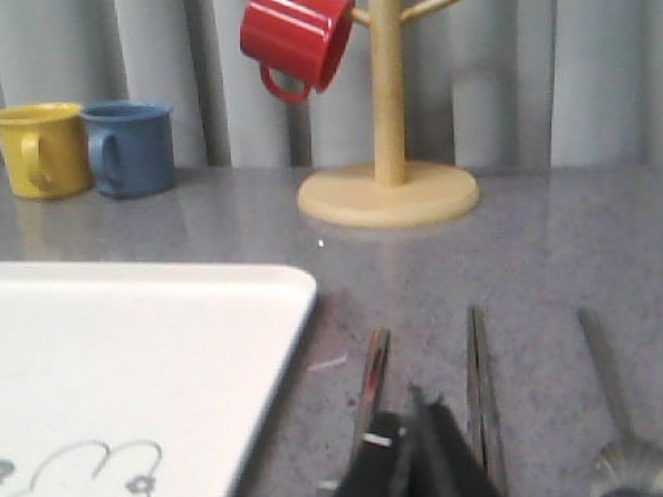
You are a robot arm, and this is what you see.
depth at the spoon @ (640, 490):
287 mm.
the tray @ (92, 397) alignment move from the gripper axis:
147 mm to the left, 114 mm down.
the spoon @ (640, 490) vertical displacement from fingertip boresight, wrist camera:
111 mm down.
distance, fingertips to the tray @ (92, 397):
282 mm.
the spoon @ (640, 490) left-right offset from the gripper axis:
86 mm to the right.
